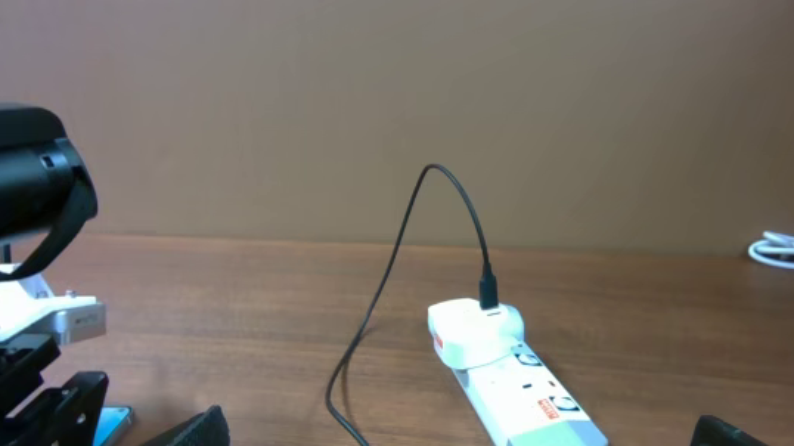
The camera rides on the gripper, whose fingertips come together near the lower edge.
Is the gripper going to be short of the socket near (x=523, y=396) even after moving 12 centimetres in the direction it points?
yes
Relative to my fingertips, how far to the side is the socket near (x=523, y=396), in centimetres? Round it.
right: 4 centimetres
